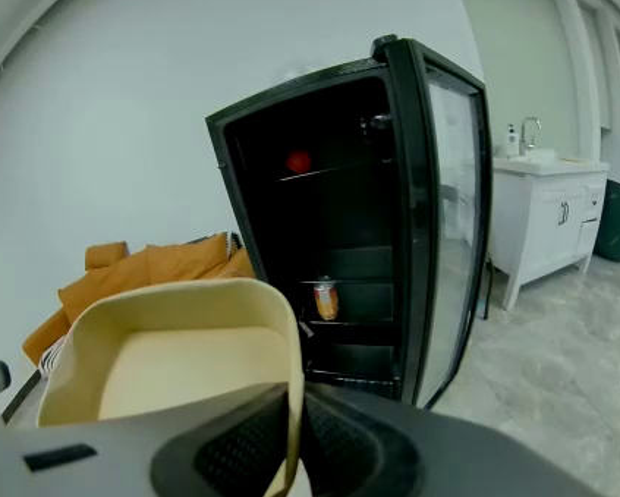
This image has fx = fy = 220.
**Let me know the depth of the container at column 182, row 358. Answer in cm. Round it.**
13 centimetres.

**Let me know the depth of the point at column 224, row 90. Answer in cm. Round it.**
97 centimetres.

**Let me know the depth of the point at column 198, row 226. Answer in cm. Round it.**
121 centimetres.

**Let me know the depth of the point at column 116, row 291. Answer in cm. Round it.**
108 centimetres.

